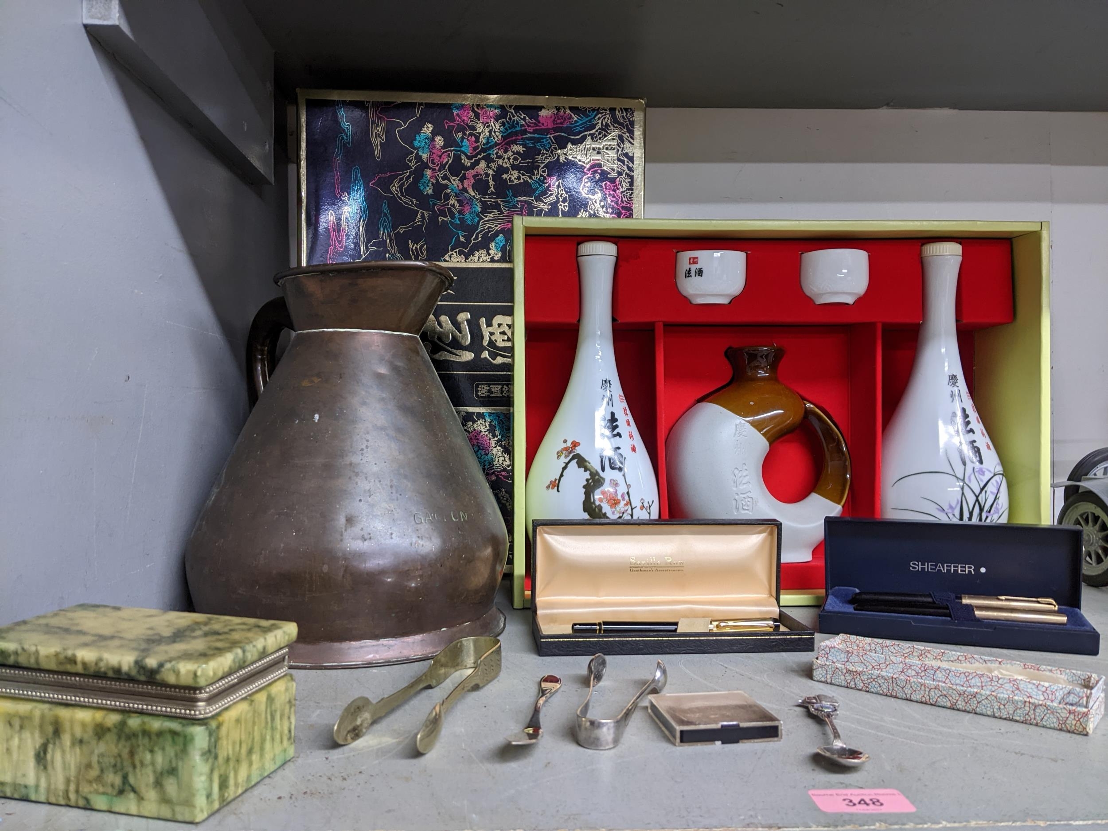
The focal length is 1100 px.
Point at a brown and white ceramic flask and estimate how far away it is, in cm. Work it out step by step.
Position in the image: (741, 452)
Edge pixels: (715, 390), (810, 559)
Apparent span = √((810 − 715)² + (559 − 390)²) = 194 px
Actual span ≈ 15.3 cm
Distance from the camera = focal length × actual span / apparent span = 1100 × 15.3 / 194 = 86.8 cm
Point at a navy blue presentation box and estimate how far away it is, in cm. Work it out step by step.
Position in the image: (955, 576)
Edge pixels: (825, 567), (1079, 592)
Apparent span = √((1079 − 825)² + (592 − 567)²) = 255 px
Actual span ≈ 17.8 cm
Distance from the camera = focal length × actual span / apparent span = 1100 × 17.8 / 255 = 76.8 cm
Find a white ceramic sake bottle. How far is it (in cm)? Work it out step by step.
Position in the image: (593, 422)
Edge pixels: (591, 517), (597, 240)
Apparent span = √((597 − 591)² + (517 − 240)²) = 277 px
Actual span ≈ 21.0 cm
Distance from the camera = focal length × actual span / apparent span = 1100 × 21.0 / 277 = 83.4 cm
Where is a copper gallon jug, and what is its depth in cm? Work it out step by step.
Position in the image: (351, 481)
Edge pixels: (341, 265), (358, 664)
Apparent span = √((358 − 341)² + (664 − 265)²) = 399 px
Actual span ≈ 25.3 cm
Distance from the camera = focal length × actual span / apparent span = 1100 × 25.3 / 399 = 69.7 cm
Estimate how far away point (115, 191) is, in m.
0.650
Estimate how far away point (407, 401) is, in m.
0.735
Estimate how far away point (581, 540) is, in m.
0.773
